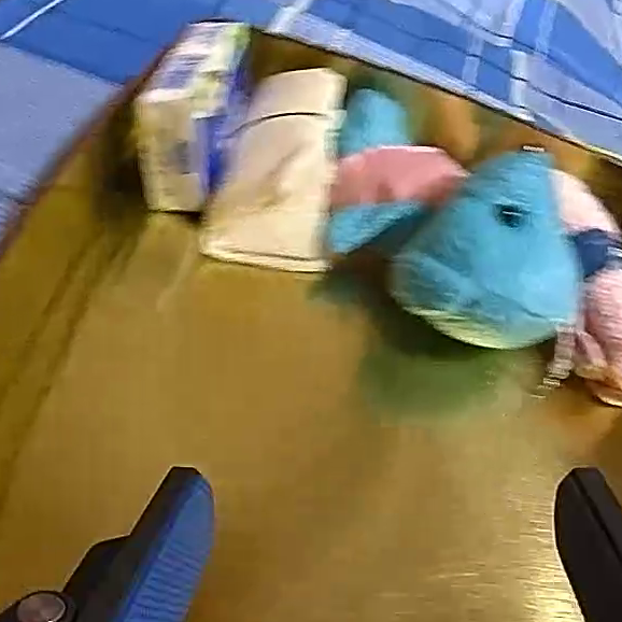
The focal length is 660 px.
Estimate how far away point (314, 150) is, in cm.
26.9
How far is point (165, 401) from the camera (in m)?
0.202
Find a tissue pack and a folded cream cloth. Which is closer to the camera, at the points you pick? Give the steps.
Tissue pack: pixel (191, 115), depth ≈ 22.7 cm
Folded cream cloth: pixel (282, 174), depth ≈ 25.8 cm
Comparison: 22.7 < 25.8
Closer: tissue pack
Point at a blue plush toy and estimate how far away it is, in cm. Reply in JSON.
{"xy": [486, 250], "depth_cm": 22.2}
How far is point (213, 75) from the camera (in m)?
0.242
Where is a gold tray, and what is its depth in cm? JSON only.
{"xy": [357, 519], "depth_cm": 20.0}
